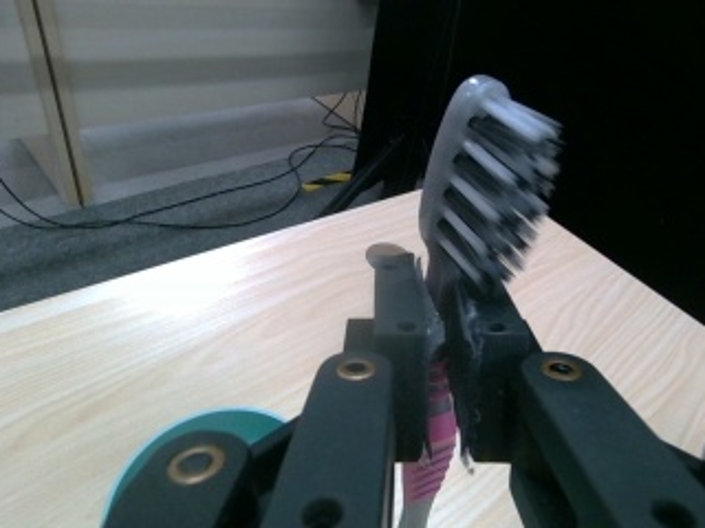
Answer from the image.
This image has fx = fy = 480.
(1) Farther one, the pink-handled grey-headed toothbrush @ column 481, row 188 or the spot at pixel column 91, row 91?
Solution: the spot at pixel column 91, row 91
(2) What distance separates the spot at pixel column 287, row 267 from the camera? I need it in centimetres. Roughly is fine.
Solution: 45 cm
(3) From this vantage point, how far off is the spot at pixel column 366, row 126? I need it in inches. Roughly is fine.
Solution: 57 in
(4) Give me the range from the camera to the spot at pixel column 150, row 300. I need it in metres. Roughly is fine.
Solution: 0.39 m
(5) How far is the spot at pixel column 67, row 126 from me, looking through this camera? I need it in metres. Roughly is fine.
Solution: 1.26 m
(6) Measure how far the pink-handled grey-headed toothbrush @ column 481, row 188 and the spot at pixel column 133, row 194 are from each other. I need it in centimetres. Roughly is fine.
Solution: 160 cm
